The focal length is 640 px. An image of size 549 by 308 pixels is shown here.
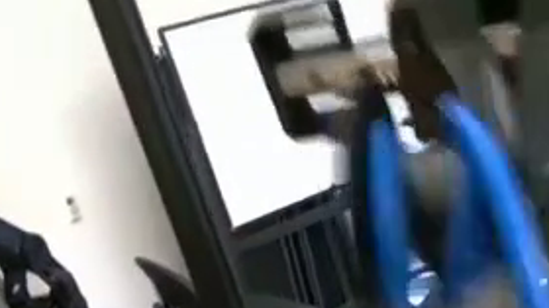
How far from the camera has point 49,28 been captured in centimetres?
297.9

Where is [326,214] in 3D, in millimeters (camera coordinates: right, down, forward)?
(258, 302, 3083)

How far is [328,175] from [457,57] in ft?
9.616

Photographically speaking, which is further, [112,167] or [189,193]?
[112,167]

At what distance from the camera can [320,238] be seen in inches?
123.07

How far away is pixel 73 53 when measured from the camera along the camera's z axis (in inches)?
119.94

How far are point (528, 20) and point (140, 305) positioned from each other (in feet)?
9.928

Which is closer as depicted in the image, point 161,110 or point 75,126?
point 161,110

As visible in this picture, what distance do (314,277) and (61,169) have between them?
127.2 cm

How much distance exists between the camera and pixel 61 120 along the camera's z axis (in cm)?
292.6

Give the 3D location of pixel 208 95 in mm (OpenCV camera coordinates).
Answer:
(-279, -247, 2827)

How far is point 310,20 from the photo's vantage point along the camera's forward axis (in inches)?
9.72

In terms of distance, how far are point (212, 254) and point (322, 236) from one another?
2.520 meters

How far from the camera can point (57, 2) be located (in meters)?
3.044

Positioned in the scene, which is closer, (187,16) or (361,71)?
(361,71)

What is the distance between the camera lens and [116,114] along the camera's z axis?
3154 mm

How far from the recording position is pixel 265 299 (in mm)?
2523

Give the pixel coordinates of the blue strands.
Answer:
(473, 206)
